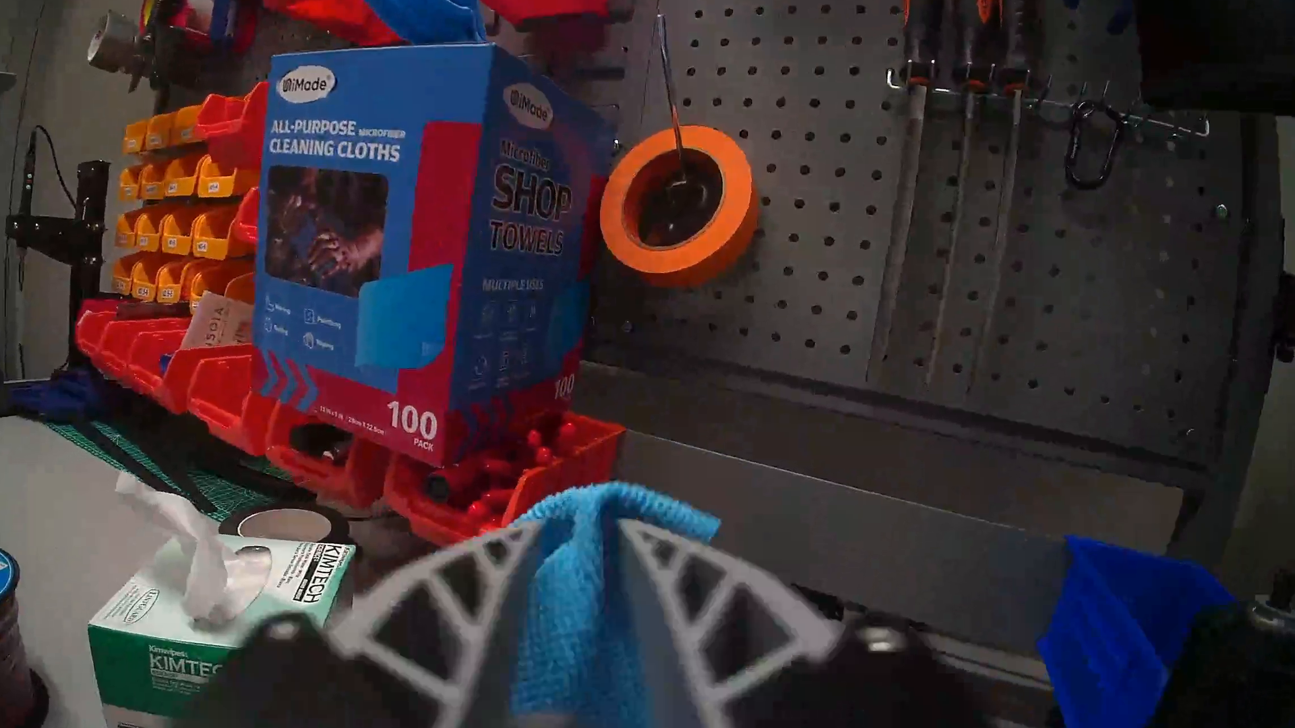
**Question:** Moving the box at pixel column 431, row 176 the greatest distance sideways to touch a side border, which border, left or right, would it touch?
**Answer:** right

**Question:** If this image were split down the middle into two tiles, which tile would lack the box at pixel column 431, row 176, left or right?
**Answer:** right

